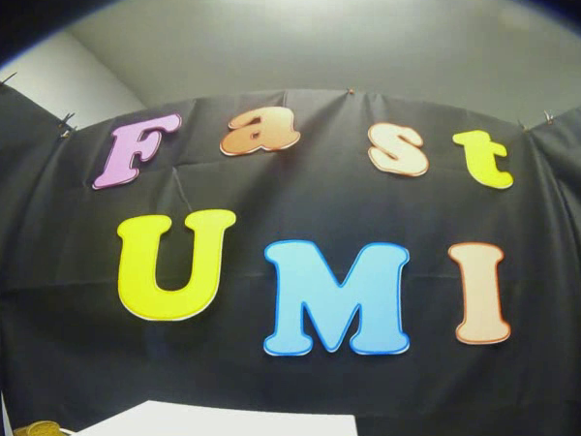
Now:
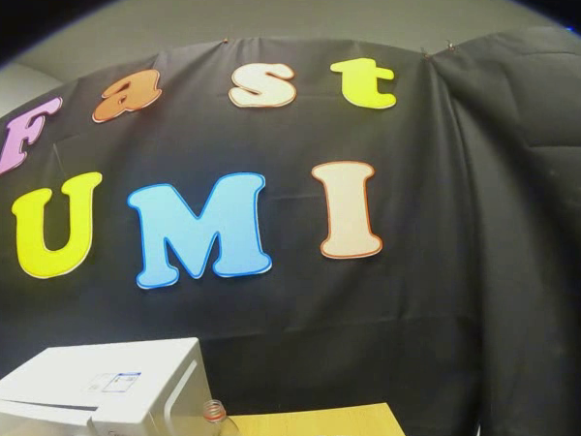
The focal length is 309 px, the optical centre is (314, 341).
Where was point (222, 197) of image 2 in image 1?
[366, 267]
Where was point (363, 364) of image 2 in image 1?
out of view
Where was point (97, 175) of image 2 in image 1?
[230, 216]
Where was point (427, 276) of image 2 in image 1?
[544, 360]
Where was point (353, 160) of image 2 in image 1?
[485, 242]
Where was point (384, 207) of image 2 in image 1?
[512, 293]
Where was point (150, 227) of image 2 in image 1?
[288, 287]
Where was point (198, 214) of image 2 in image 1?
[340, 282]
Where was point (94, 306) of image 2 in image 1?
[206, 362]
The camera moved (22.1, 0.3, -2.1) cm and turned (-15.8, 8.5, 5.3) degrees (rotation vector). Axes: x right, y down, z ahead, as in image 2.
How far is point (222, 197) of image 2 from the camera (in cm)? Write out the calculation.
Match in image 1: (366, 267)
Lens distortion: too large to triangulate
Estimated depth: about 65.4 cm
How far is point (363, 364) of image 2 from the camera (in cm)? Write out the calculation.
Match in image 1: out of view, so can't triangulate
Estimated depth: about 81.4 cm
